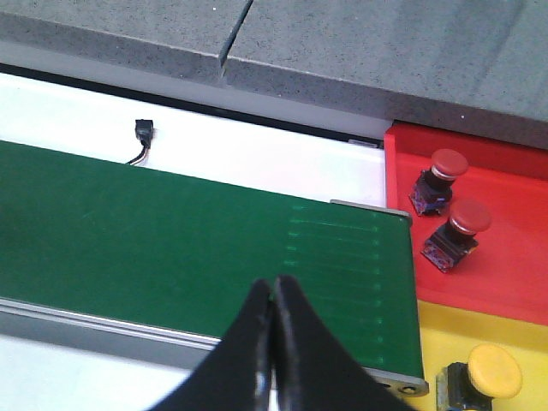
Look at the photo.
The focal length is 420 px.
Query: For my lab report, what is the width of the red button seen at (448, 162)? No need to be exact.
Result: The red button seen at (448, 162): about 36 millimetres.
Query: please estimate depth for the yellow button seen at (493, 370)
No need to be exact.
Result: Its depth is about 299 millimetres.
